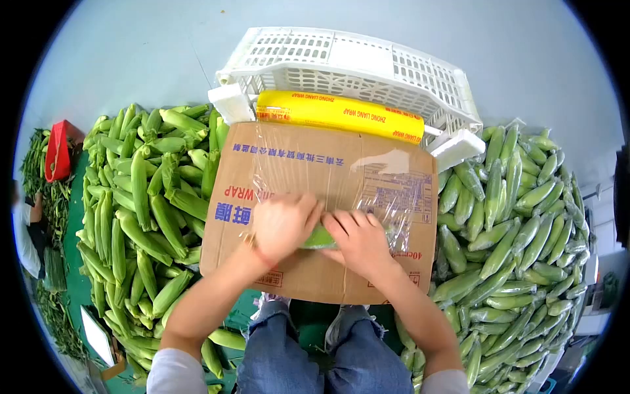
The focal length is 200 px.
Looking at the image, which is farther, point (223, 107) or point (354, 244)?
point (223, 107)

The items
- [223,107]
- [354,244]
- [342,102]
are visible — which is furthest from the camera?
[342,102]

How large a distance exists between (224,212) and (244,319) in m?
0.430

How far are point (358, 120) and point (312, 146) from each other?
5.17 inches

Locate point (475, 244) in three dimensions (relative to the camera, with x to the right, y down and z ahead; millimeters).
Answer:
(488, 150, 495)

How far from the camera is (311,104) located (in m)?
0.440

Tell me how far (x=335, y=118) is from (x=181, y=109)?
63.5cm

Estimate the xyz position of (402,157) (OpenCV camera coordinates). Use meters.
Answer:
(0.179, -0.089, 0.421)

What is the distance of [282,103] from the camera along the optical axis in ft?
1.456

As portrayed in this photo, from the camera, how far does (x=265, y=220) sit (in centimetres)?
26.7

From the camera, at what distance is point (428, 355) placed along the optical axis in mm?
236

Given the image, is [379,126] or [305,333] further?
[305,333]

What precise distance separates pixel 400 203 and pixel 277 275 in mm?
283

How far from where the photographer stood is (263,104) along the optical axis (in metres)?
0.441

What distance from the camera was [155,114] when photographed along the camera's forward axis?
0.521m

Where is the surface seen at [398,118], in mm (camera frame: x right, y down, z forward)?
(187, -191, 442)

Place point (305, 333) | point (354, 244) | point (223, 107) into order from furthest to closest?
point (305, 333) > point (223, 107) > point (354, 244)

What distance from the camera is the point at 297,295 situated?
34.6 centimetres

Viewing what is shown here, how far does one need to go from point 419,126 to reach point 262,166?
1.263 feet

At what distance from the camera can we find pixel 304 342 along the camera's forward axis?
565 millimetres

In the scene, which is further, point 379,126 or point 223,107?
point 379,126

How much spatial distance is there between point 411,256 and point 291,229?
26.7 cm

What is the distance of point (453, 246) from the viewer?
0.511 metres
